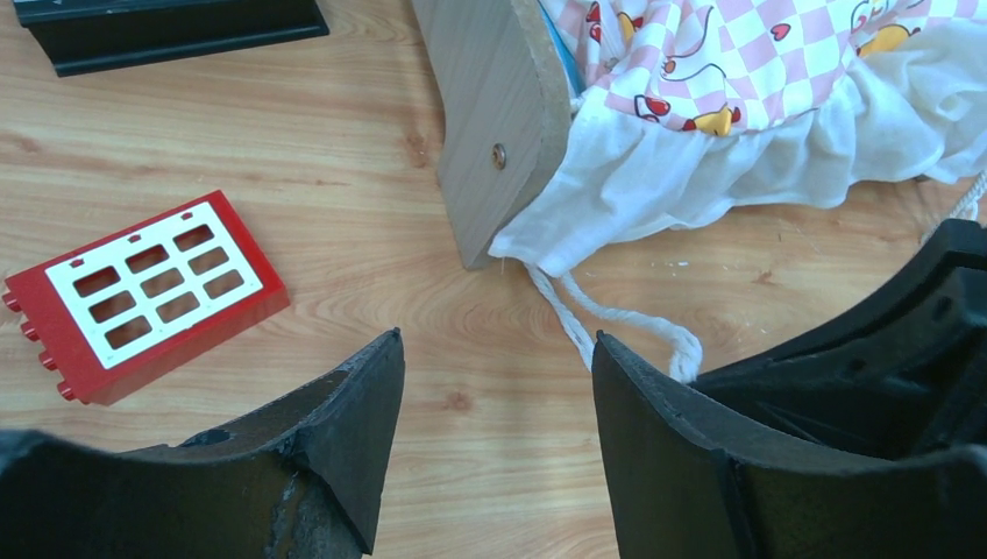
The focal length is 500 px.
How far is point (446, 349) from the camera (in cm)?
29.8
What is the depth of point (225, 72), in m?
0.314
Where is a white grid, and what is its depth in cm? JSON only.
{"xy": [111, 255], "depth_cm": 23.1}
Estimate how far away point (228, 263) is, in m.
0.245
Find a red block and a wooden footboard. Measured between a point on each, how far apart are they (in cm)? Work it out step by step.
Red block: pixel (149, 296), depth ≈ 23.1 cm
Wooden footboard: pixel (498, 70), depth ≈ 22.2 cm
Difference in the image plane ≈ 19.1 cm
Depth difference = 23.1 - 22.2 = 0.9 cm
Total distance = sqrt(difference in the image plane^2 + depth difference^2) = sqrt(19.1^2 + 0.9^2) = 19.1 cm
